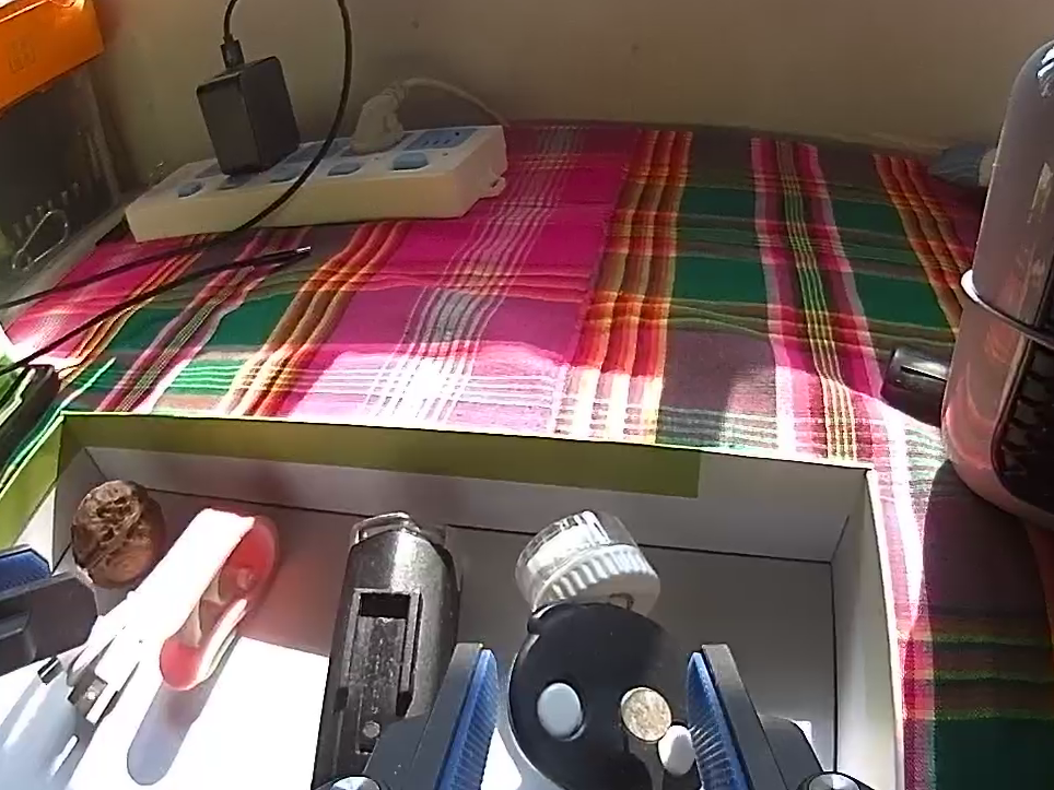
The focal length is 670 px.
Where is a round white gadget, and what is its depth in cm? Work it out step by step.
Position in the image: (581, 557)
Endpoints: (519, 558), (649, 563)
Apparent span = √((649 - 519)² + (563 - 558)²) = 130 px
Actual span ≈ 2.7 cm
Depth = focal length × actual span / apparent span = 670 × 2.7 / 130 = 13.9 cm
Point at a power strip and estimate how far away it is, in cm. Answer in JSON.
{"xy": [441, 168], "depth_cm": 29.5}
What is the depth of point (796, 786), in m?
0.08
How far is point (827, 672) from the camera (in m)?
0.14
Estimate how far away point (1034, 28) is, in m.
0.26
